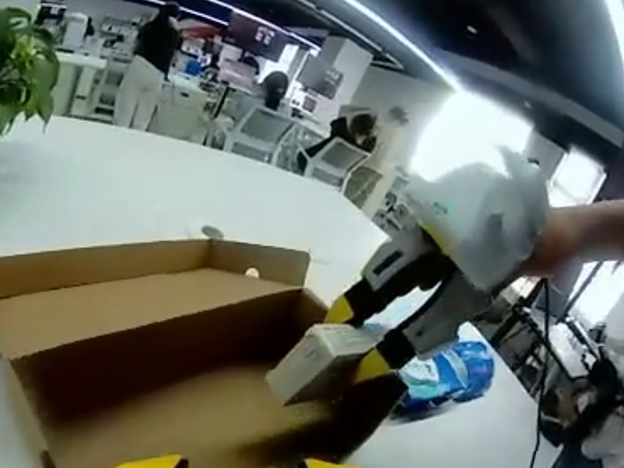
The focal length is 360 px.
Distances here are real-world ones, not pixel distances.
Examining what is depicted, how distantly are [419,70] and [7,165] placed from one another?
5.70 meters

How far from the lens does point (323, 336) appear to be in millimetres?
228

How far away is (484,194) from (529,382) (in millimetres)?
2259

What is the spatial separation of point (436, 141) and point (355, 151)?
8.745 ft

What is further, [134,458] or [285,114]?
[285,114]

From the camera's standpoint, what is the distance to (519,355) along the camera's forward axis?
69.60 inches

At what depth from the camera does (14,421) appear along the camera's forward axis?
166 millimetres

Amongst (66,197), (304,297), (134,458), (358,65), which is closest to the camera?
(134,458)

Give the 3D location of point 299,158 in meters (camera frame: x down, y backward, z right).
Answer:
(-0.676, -3.159, -0.098)

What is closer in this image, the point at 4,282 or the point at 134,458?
the point at 134,458

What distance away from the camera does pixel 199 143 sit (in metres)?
2.96

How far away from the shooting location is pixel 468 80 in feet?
15.30

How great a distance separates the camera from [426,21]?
388.2 centimetres

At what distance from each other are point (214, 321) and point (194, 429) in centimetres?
9.5

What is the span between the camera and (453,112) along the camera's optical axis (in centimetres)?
482.1

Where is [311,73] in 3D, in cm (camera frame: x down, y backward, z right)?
(-168.2, -349.0, 5.4)

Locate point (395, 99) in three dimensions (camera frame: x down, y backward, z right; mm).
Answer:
(-2201, -5431, 1416)

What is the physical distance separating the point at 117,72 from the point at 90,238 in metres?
2.59

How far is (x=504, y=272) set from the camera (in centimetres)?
18.3

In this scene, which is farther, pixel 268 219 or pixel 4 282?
pixel 268 219

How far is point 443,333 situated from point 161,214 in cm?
48.5

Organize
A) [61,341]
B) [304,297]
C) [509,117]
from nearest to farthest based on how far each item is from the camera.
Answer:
[61,341] → [304,297] → [509,117]

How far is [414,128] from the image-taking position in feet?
17.04
